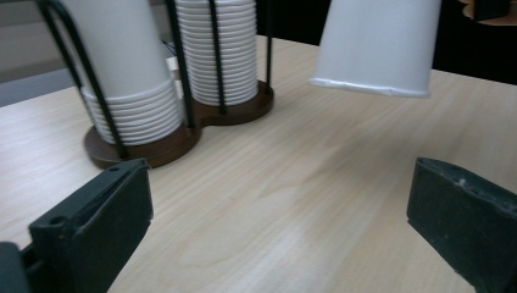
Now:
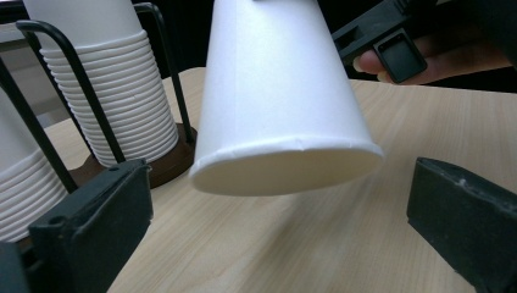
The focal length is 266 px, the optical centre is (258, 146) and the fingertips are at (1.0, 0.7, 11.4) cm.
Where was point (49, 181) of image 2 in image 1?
[174, 103]
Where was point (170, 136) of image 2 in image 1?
[253, 86]
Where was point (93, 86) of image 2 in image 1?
[218, 33]
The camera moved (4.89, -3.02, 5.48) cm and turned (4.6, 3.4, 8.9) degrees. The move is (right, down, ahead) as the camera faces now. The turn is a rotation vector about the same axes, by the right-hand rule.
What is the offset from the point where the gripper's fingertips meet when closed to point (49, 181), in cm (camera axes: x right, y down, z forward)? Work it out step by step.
Same point in image 1: (174, 103)
Lens distortion: small
Corrected for the turn = (174, 103) rotated by (-4.6, -3.4, -8.9) degrees = (153, 139)
Disparity in x = 153 - 49 = 104 px
Pixels from centre = 153 - 258 = -105 px
Depth = (focal length × move right - pixels from centre × move ahead) / disparity = (266 × 4.89 - (-105) × 5.48) / 104 = (1300.74 - (-575.4)) / 104 = 1876.14 / 104 = 18.0 cm
Right of the camera ≈ -14.3 cm
Down from the camera ≈ 2.4 cm
From the fingertips = (right, down, depth) - fingertips = (-14.3, 2.4, 18.0) - (1.0, 0.7, 11.4) = (-15.3, 1.7, 6.6) cm
Would the fingertips close on that exact spot? no
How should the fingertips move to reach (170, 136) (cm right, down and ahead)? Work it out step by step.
Same point in image 1: (253, 86)
Lens distortion: small
Corrected for the turn = (253, 86) rotated by (-4.6, -3.4, -8.9) degrees = (230, 111)
Disparity in x = 230 - 170 = 60 px
Pixels from centre = 230 - 258 = -28 px
Depth = (focal length × move right - pixels from centre × move ahead) / disparity = (266 × 4.89 - (-28) × 5.48) / 60 = (1300.74 - (-153.44)) / 60 = 1454.18 / 60 = 24.2 cm
Right of the camera = (x - centre x) × depth / focal length = (170 - 258) × 24.2 / 266 = -8.0 cm
Down from the camera = (y - centre y) × depth / focal length = (136 - 146) × 24.2 / 266 = -0.9 cm
From the fingertips = (right, down, depth) - fingertips = (-8.0, -0.9, 24.2) - (1.0, 0.7, 11.4) = (-9.0, -1.6, 12.8) cm
Would the fingertips close on that exact spot? no
